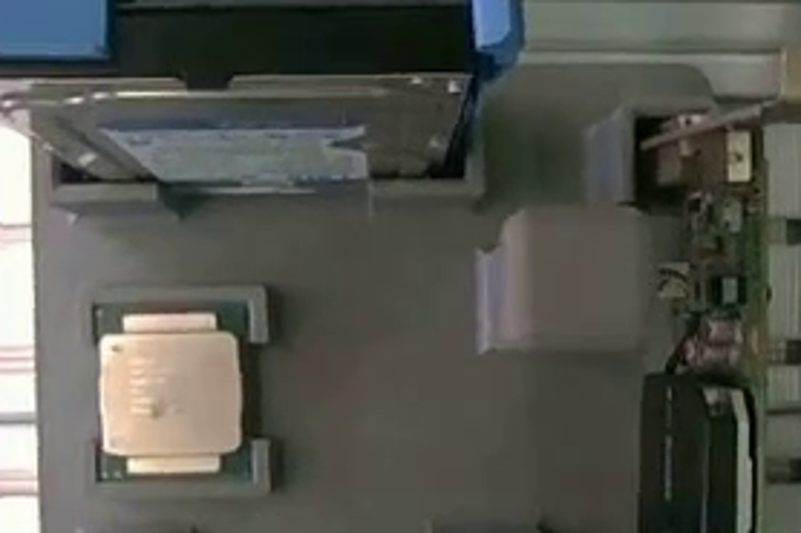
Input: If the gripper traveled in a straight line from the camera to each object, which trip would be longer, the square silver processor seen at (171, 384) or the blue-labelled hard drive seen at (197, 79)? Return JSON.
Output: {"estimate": "the square silver processor"}
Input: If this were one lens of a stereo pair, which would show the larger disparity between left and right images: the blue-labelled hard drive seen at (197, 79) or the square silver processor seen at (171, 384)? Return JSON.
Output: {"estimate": "the blue-labelled hard drive"}
